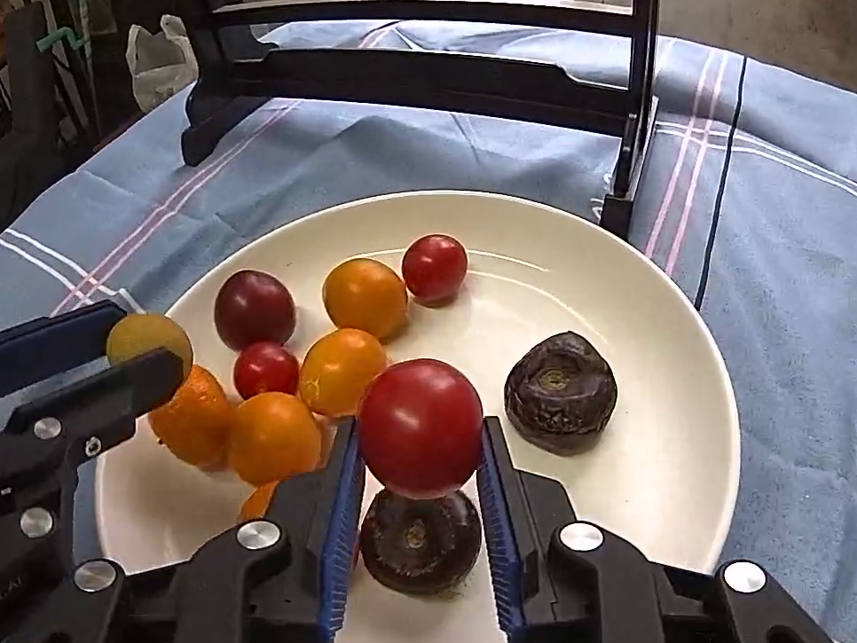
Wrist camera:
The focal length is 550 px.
A box must be placed so both the dark fruit at x=558, y=394 and the red tomato at x=420, y=418 are to its left in the image. Which one should it sit just beside, the red tomato at x=420, y=418 or the dark fruit at x=558, y=394?
the dark fruit
If the photo is flipped horizontally, on which side of the red tomato at x=420, y=418 would the dark fruit at x=558, y=394 appear: right or left?
left
